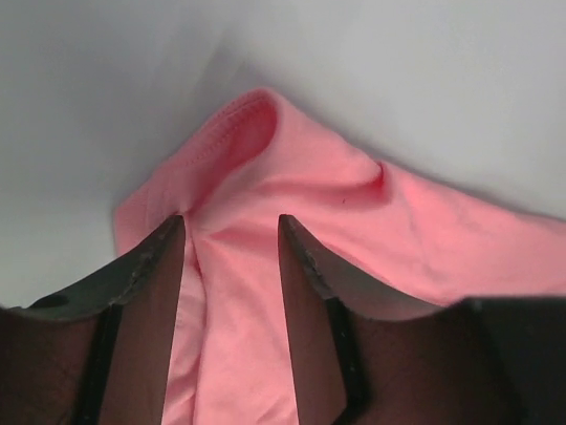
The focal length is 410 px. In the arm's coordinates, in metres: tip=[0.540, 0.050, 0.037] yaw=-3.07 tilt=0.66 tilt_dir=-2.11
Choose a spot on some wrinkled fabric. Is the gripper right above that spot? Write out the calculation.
Wrinkled fabric: pixel (262, 162)
Where the gripper would land: (213, 208)
Gap right in the image: about 0.020 m
Gap up in the image: about 0.018 m
Image right, in the arm's axes = (cos(yaw), sin(yaw)) = (cos(-3.07), sin(-3.07)) = (-0.997, -0.072)
Image up, in the arm's axes = (-sin(yaw), cos(yaw)) = (0.072, -0.997)
Move = gap right * image right + gap up * image up = 0.020 * (-0.997, -0.072) + 0.018 * (0.072, -0.997) = (-0.019, -0.019) m
New position = tip + move = (0.540, 0.050) + (-0.019, -0.019) = (0.521, 0.031) m
Length of the move = sqrt((-0.019)^2 + (-0.019)^2) = 0.027 m
Lined up (within 0.02 m)? 0.027 >= 0.02, so no
